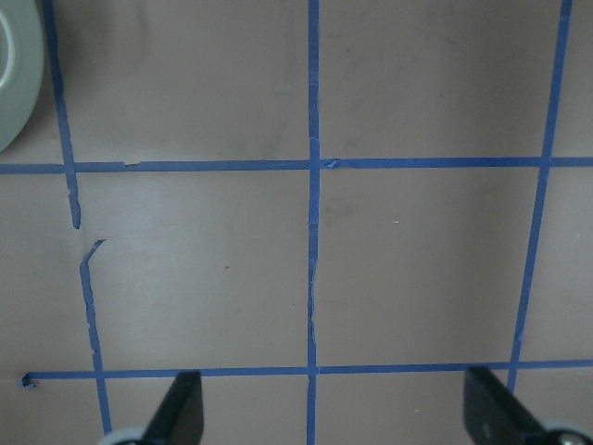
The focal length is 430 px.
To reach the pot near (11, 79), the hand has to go left.
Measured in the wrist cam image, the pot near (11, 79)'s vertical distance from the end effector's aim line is 158 mm up.
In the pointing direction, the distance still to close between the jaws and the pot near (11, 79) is 229 mm.
